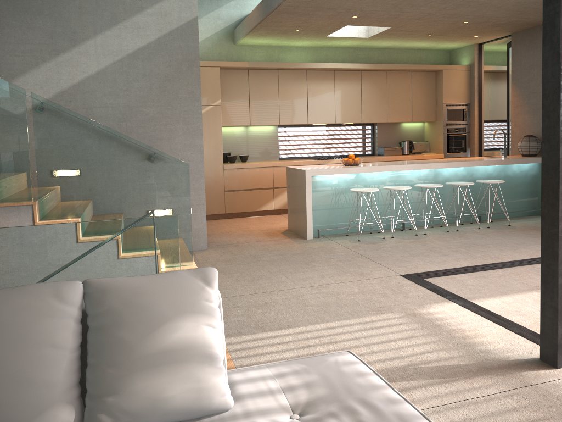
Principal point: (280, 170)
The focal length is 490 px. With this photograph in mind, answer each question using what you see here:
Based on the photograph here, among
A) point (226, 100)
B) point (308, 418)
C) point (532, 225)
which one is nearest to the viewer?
point (308, 418)

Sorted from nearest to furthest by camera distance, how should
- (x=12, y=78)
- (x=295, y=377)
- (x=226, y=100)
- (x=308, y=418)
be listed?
(x=308, y=418) < (x=295, y=377) < (x=12, y=78) < (x=226, y=100)

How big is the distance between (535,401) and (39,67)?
5.28 metres

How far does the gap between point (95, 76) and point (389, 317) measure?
4.00m

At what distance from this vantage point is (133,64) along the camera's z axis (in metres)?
5.49

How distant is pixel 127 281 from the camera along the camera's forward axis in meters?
1.69

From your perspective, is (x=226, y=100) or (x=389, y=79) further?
(x=389, y=79)

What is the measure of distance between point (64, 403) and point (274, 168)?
22.0 ft

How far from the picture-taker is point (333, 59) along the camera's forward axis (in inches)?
356

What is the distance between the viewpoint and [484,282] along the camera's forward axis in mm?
4350

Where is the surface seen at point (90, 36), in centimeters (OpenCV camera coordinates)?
(-210, -147, 535)

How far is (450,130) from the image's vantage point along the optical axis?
9.18m

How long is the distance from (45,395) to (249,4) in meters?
7.89

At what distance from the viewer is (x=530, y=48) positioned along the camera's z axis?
25.7 feet

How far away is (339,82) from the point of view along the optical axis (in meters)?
8.69

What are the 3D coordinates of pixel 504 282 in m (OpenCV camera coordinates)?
(1.99, 1.00, 4.32)

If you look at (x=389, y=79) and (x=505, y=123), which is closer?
(x=389, y=79)

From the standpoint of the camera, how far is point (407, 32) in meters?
7.83

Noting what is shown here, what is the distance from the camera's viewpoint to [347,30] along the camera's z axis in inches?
318

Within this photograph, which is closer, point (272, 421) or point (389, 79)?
point (272, 421)

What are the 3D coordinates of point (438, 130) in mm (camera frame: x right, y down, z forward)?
(3007, -759, 9276)

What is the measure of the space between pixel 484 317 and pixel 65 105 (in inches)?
181

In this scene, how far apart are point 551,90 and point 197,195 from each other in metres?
4.07
